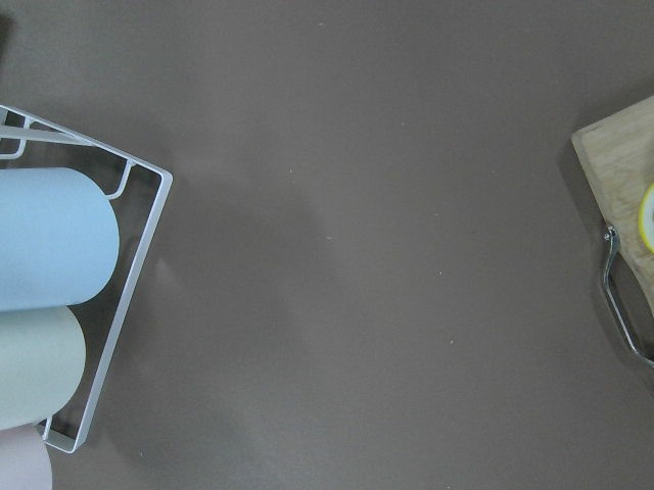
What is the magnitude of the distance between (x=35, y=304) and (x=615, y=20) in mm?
363

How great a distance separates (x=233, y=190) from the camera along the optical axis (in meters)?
0.328

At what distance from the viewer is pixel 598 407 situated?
32.2 centimetres

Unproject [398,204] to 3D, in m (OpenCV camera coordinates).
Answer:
(0.047, -0.029, 0.317)

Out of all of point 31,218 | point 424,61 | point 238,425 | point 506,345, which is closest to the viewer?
point 31,218

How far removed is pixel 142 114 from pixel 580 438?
37.6 cm

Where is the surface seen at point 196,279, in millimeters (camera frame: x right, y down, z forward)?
(-94, 23, 341)

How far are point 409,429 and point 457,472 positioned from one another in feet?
0.153

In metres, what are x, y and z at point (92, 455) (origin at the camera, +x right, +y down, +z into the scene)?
(-0.185, 0.164, 0.373)

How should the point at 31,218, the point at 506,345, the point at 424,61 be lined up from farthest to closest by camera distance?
1. the point at 506,345
2. the point at 424,61
3. the point at 31,218

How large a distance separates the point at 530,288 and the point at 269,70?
22.5 centimetres

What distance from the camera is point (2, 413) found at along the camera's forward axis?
0.764 feet

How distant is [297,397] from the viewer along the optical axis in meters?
0.346

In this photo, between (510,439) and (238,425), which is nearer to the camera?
(510,439)

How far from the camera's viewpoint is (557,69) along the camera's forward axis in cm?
29.4

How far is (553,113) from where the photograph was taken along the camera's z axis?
298mm

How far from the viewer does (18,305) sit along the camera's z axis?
225mm

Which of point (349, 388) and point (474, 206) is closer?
point (474, 206)

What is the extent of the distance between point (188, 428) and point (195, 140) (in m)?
0.214

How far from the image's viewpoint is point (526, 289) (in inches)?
12.43

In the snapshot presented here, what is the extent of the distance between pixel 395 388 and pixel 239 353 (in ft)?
0.377

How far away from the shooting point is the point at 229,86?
318 mm
